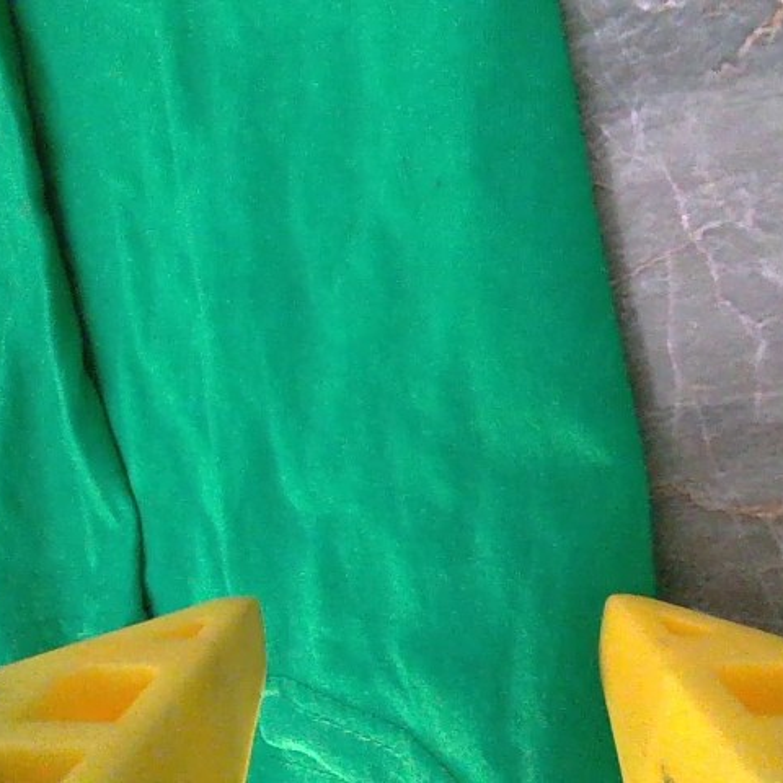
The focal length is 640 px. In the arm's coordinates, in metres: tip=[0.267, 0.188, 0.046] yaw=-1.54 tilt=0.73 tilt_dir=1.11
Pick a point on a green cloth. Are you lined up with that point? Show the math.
Green cloth: at (271, 292)
Where the gripper would land if lowered straight down: (518, 571)
Error right in the image: about -0.062 m
Error up in the image: about 0.049 m
Image right, in the arm's axes = (cos(yaw), sin(yaw)) = (cos(-1.54), sin(-1.54)) = (0.031, -1.000)
Image up, in the arm's axes = (-sin(yaw), cos(yaw)) = (1.000, 0.031)
Move = error right * image right + error up * image up = -0.062 * (0.031, -1.000) + 0.049 * (1.000, 0.031) = (0.047, 0.064) m
Target = tip + move = (0.267, 0.188) + (0.047, 0.064) = (0.314, 0.252) m
Length of the move = sqrt(0.047^2 + 0.064^2) = 0.079 m
Lined up (within 0.02 m)? 0.079 >= 0.02, so no
